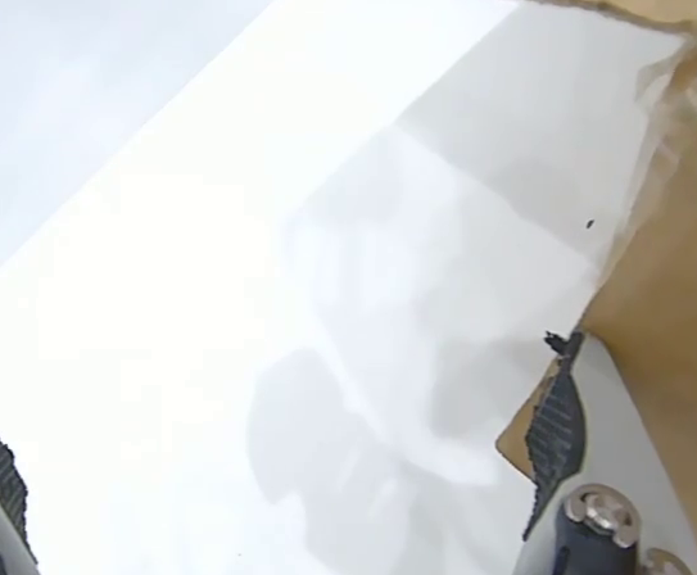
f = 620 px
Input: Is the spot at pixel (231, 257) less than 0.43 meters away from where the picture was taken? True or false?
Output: True.
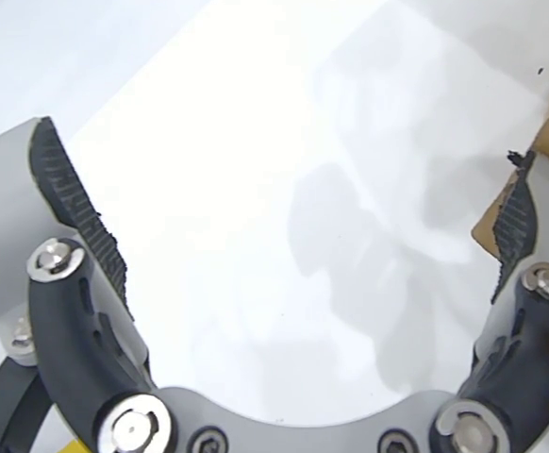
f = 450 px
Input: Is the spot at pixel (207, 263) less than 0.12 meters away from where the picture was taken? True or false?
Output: False.
